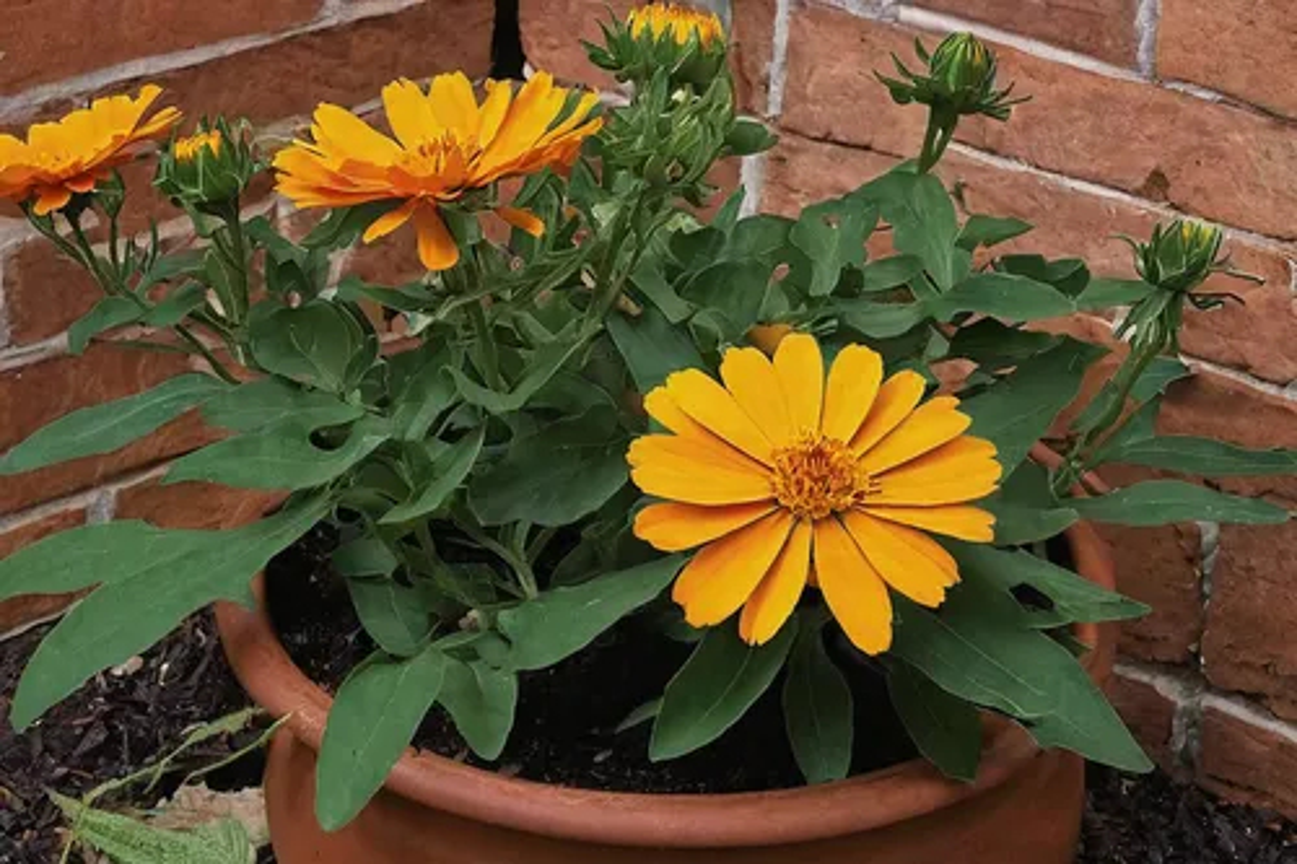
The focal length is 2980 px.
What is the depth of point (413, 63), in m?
1.20
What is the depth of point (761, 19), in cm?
110.8
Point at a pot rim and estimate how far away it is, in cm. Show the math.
Location: (660, 810)
Edge pixels: (239, 678), (1041, 756)
Apparent size = √((1041 − 239)² + (756 − 678)²) = 806 px
Actual size ≈ 22.7 cm
Distance from the camera = focal length × actual size ÷ apparent size = 2980 × 22.7 ÷ 806 = 83.9 cm
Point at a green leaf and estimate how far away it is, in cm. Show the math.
Location: (278, 457)
Edge pixels: (167, 473), (390, 434)
Apparent size = √((390 − 167)² + (473 − 434)²) = 226 px
Actual size ≈ 6.4 cm
Distance from the camera = focal length × actual size ÷ apparent size = 2980 × 6.4 ÷ 226 = 84.4 cm
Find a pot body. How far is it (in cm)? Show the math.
Location: (667, 821)
Edge pixels: (271, 782), (1080, 805)
Apparent size = √((1080 − 271)² + (805 − 782)²) = 809 px
Actual size ≈ 23.2 cm
Distance from the camera = focal length × actual size ÷ apparent size = 2980 × 23.2 ÷ 809 = 85.5 cm
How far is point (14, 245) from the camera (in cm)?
109.4
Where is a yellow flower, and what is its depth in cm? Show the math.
Location: (810, 489)
Edge pixels: (631, 473), (992, 491)
Apparent size = √((992 − 631)² + (491 − 473)²) = 361 px
Actual size ≈ 9.7 cm
Distance from the camera = focal length × actual size ÷ apparent size = 2980 × 9.7 ÷ 361 = 80.1 cm
